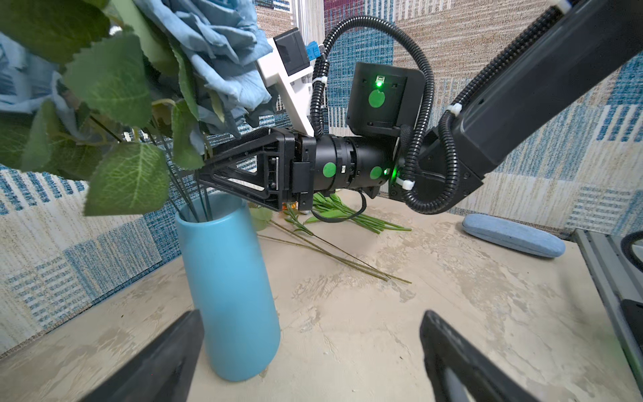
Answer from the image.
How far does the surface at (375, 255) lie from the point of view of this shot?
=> ~477 millimeters.
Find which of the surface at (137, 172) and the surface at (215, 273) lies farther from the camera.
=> The surface at (215, 273).
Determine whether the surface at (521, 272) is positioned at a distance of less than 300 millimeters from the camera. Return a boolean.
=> False
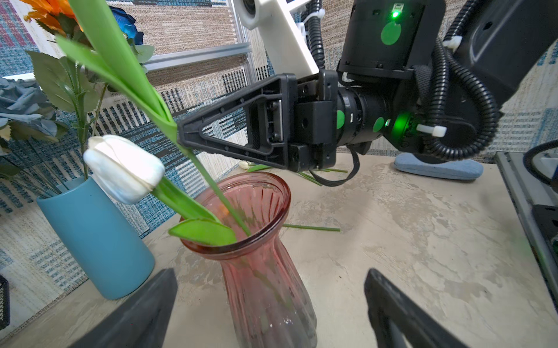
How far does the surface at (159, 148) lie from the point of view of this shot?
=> ~582 millimeters.
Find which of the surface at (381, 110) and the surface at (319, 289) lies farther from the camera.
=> The surface at (319, 289).
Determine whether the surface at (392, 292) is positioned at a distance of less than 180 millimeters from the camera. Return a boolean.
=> True
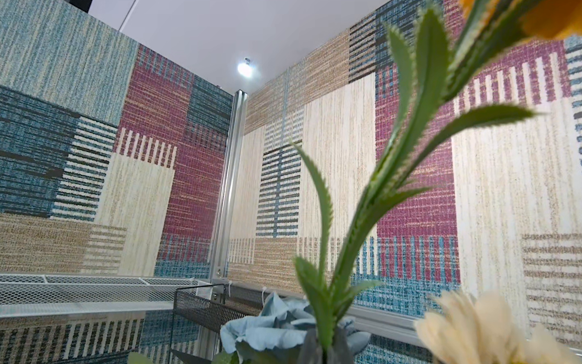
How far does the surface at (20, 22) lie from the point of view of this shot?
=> ~622 millimeters.
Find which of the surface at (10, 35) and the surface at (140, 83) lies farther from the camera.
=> The surface at (140, 83).
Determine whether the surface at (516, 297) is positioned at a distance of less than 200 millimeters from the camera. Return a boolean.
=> False
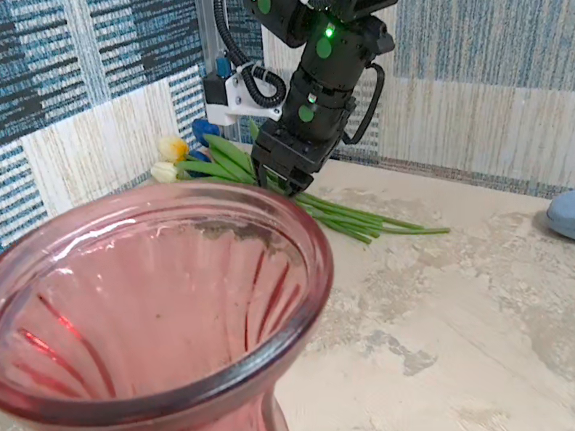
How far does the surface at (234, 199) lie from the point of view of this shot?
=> ~171 millimeters.
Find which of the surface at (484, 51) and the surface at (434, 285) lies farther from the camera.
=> The surface at (484, 51).
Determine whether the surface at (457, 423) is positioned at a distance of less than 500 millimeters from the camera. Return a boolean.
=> True
